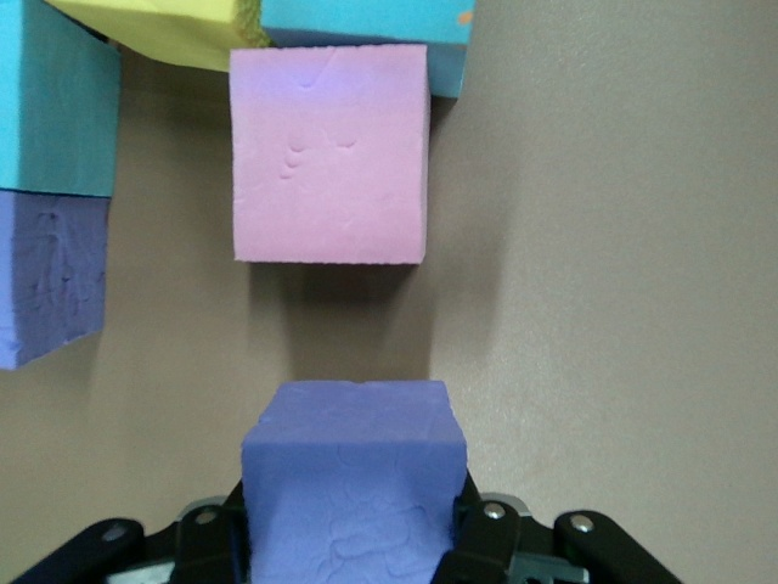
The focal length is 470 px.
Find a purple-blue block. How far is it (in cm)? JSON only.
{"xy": [355, 469], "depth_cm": 11.8}
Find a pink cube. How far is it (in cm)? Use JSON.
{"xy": [331, 121], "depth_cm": 13.7}
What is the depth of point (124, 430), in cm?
22.7
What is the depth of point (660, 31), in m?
0.180
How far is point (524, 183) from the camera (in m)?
0.193
